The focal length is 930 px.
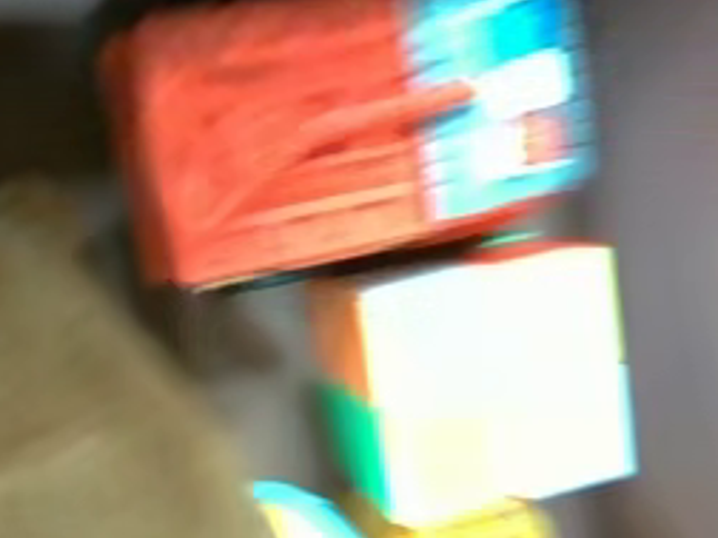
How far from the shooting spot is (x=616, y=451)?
20.1cm

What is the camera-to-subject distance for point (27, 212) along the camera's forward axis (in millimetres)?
152

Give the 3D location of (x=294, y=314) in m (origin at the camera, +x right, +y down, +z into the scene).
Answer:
(-0.016, 0.011, 0.227)

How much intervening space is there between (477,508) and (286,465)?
0.055m

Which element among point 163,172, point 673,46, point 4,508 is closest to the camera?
point 4,508

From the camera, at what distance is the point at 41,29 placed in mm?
201

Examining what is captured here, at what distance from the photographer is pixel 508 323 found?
190 millimetres

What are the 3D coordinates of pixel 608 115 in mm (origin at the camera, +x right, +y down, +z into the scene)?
(55, -34, 215)

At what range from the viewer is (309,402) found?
0.756 ft

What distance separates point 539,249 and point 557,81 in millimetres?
41

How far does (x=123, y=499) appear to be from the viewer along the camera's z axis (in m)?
0.133

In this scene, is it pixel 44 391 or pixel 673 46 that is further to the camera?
pixel 673 46

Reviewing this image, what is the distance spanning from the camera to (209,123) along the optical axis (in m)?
0.147

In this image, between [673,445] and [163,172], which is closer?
[163,172]

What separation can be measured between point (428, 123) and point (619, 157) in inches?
2.84

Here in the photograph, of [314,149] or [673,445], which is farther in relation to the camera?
[673,445]

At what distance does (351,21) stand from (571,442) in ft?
0.327

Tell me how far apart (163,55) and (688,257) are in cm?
11.8

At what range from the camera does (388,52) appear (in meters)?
0.155

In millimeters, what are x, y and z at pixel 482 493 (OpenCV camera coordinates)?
(25, 46, 193)

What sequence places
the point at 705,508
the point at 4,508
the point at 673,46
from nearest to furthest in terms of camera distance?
the point at 4,508, the point at 673,46, the point at 705,508

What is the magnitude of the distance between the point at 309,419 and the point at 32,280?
0.342 feet

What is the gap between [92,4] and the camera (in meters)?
0.200
